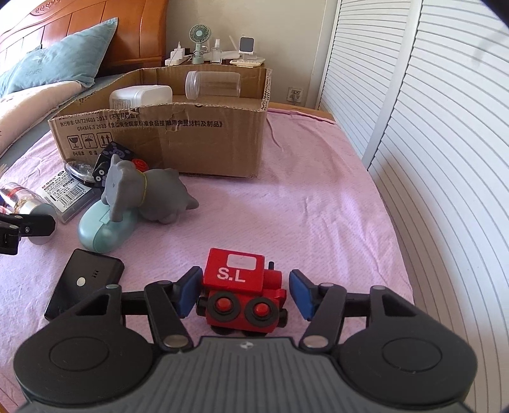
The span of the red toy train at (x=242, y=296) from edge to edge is 4.5 centimetres.
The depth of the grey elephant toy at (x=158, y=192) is 17.5 centimetres.
